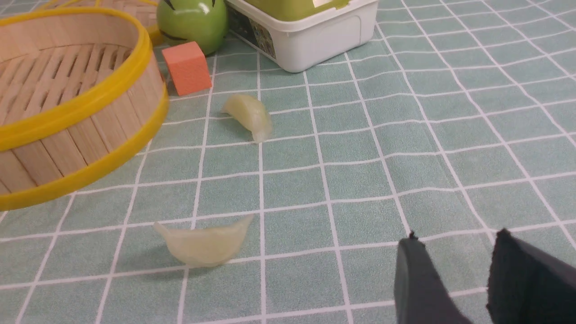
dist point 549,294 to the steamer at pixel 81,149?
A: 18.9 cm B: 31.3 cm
B
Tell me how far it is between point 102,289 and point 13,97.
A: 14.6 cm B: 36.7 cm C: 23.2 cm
C
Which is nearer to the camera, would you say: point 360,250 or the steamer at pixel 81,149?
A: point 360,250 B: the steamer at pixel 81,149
A
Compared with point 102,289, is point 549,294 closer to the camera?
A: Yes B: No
A
